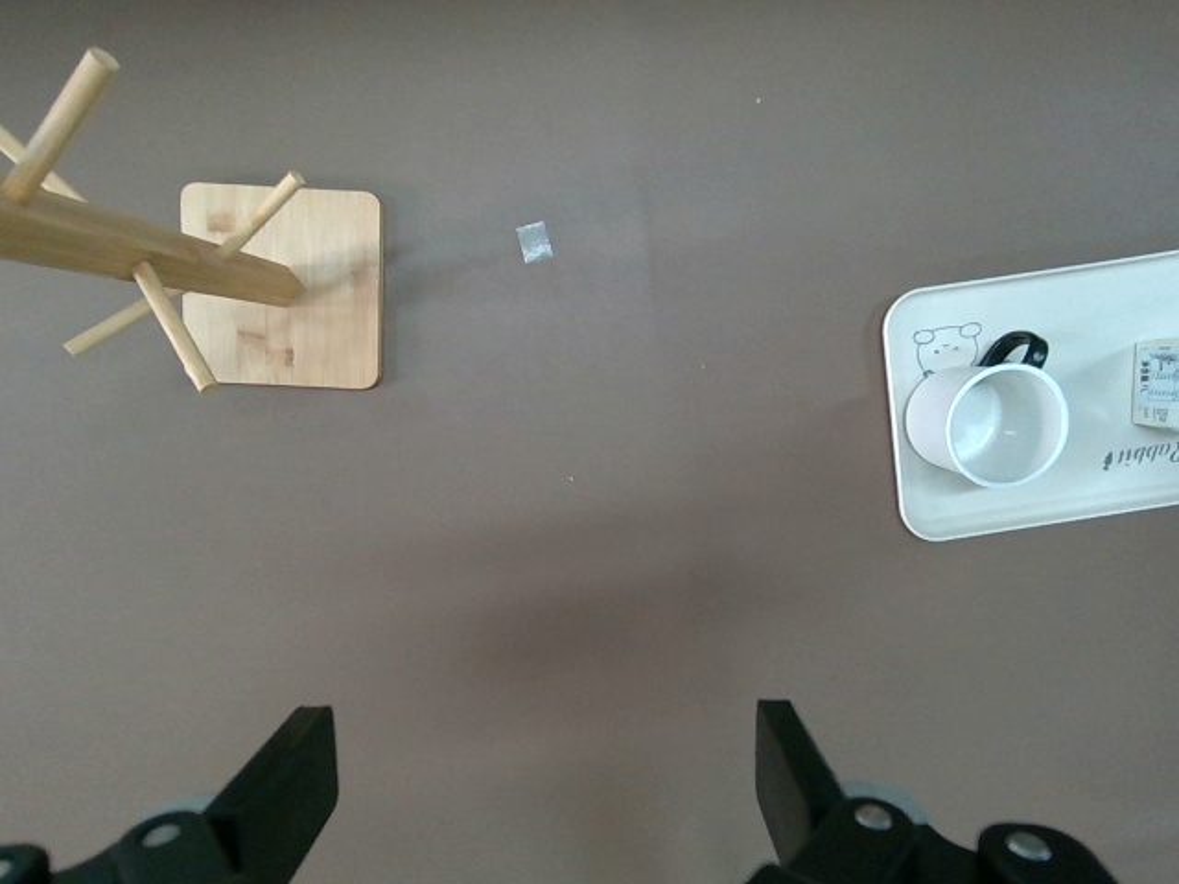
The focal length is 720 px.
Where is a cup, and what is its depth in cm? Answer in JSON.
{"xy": [988, 422], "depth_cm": 61.8}
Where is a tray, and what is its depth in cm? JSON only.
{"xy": [1095, 312], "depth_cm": 60.7}
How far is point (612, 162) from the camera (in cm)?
58.4
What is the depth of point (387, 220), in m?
0.586
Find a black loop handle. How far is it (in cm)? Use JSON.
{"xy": [1017, 339], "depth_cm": 58.5}
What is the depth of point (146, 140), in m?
0.574
